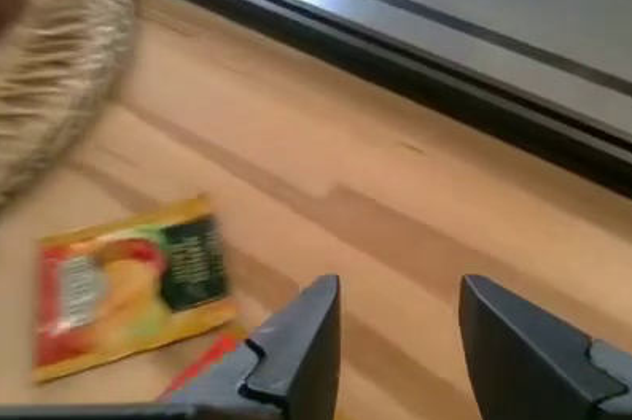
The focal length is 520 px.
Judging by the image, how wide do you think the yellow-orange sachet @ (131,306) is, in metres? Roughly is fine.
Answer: Around 0.08 m.
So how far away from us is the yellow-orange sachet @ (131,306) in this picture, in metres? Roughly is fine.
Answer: Around 0.21 m.
